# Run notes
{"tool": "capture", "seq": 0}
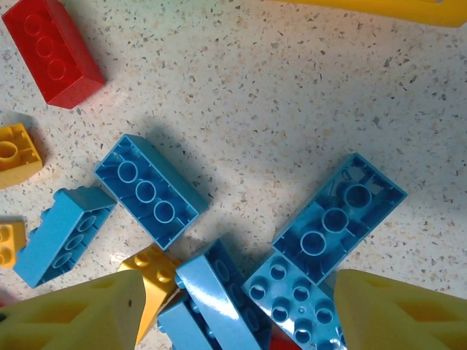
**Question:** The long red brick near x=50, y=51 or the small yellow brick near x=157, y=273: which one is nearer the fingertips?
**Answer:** small yellow brick

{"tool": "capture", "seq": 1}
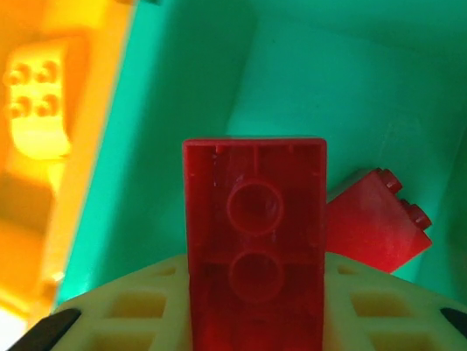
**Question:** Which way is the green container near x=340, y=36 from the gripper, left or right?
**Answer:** right

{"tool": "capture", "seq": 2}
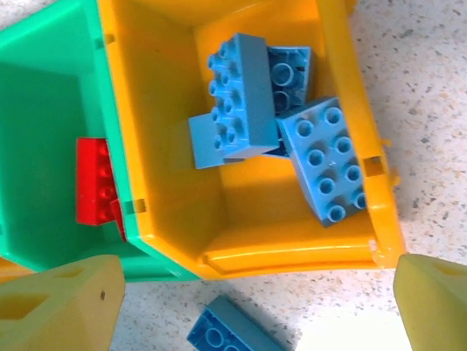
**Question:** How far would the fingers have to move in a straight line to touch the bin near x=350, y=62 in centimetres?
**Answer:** 8.4

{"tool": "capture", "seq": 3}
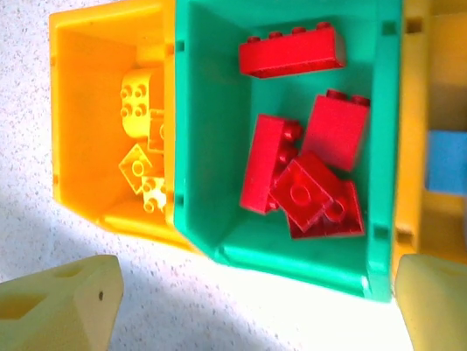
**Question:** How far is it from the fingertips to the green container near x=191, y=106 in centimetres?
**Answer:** 12.2

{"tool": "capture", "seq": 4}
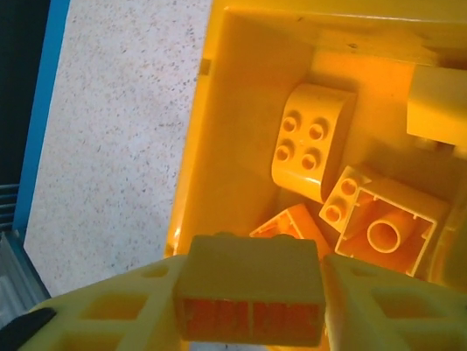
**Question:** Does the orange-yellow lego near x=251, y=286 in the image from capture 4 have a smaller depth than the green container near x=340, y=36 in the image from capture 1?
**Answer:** Yes

